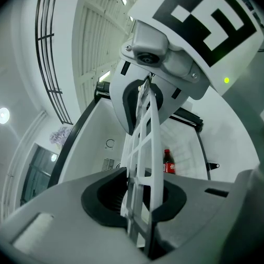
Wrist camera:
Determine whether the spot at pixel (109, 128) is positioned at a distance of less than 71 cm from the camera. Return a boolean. true
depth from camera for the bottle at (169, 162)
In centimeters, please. around 35.9 cm
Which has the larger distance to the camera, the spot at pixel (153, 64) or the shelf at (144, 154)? the shelf at (144, 154)
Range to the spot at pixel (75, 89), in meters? around 1.569 m
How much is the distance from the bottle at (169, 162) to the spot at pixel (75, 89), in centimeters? around 234.4 cm
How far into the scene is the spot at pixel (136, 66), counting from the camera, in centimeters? around 7.1 cm
